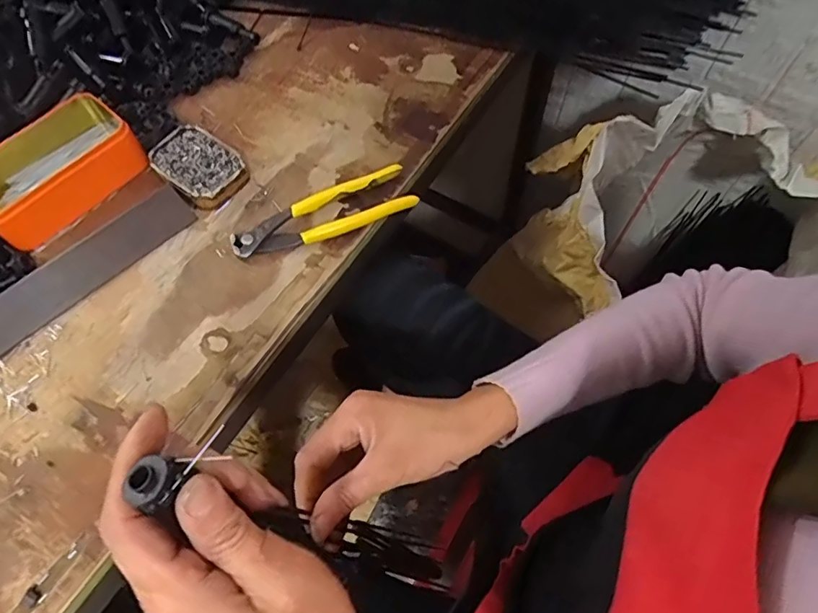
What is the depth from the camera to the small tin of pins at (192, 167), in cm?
49.8
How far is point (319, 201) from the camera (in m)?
0.46
